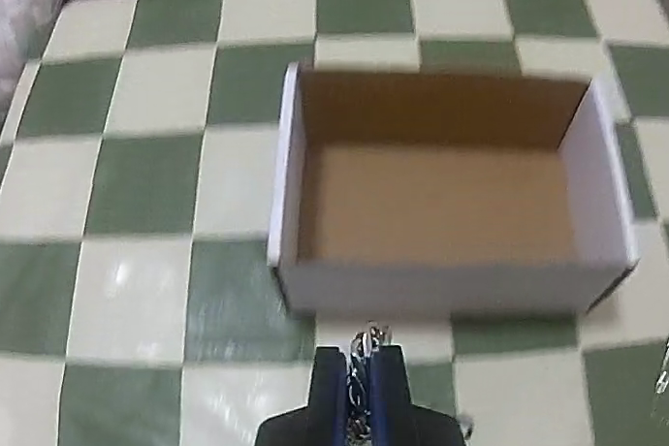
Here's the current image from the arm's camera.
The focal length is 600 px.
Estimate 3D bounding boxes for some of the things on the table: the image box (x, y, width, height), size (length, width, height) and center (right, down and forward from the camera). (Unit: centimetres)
white cardboard box: [269, 64, 370, 255]; [18.6, 13.1, 6.9]; [6.4, -1.6, 32.9] cm

